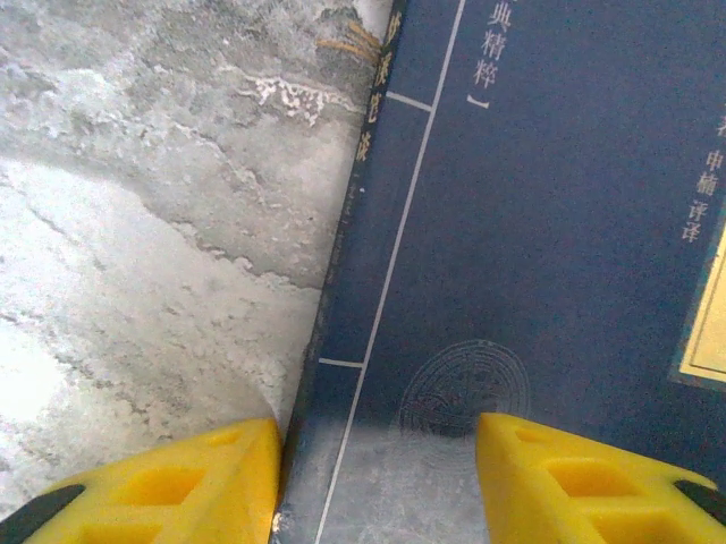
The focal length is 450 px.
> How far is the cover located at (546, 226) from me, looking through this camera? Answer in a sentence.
It's about 9.2 centimetres away.
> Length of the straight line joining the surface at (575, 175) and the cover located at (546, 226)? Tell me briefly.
Estimated: 1.2 centimetres.
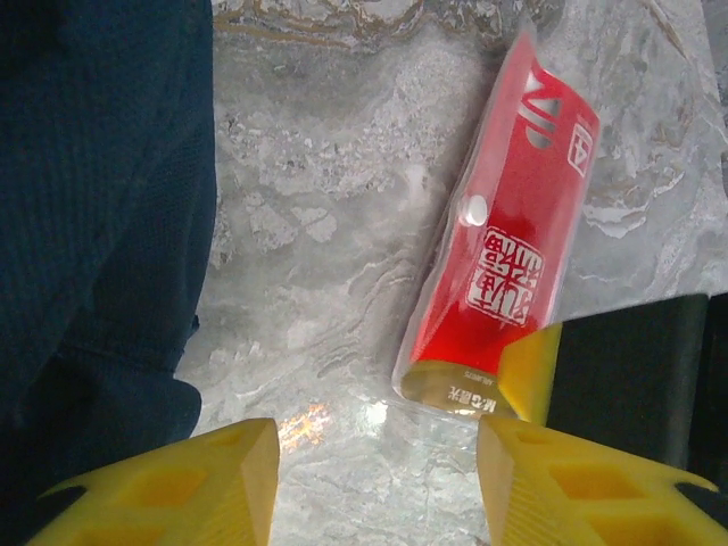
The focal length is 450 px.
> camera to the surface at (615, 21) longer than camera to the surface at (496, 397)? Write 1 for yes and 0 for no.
1
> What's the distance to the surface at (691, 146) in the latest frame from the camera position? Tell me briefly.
About 29.2 centimetres from the camera.
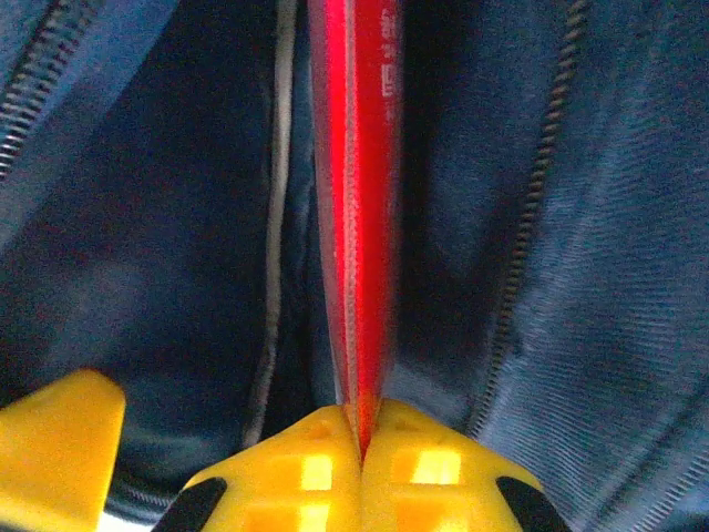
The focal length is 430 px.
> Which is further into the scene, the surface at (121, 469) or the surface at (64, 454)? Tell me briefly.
The surface at (121, 469).
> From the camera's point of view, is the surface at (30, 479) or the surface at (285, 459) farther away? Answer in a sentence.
The surface at (30, 479) is more distant.
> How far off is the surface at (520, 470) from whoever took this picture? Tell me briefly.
Maybe 6.5 centimetres.
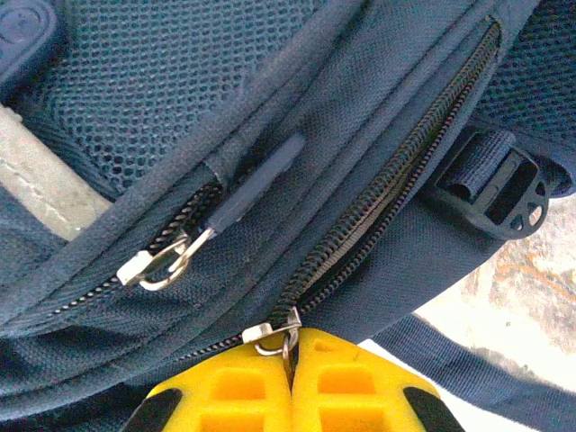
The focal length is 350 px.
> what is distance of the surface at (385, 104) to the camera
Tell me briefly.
Somewhere near 8.6 centimetres.
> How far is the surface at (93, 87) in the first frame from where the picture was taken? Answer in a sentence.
It's 6.8 centimetres away.
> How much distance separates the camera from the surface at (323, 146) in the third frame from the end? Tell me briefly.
Roughly 15.7 centimetres from the viewpoint.
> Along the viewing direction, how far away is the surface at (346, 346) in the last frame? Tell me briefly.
Looks like 8.0 centimetres.
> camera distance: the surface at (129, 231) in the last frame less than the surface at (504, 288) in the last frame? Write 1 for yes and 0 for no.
1
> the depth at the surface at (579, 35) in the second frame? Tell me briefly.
Around 23.1 centimetres.
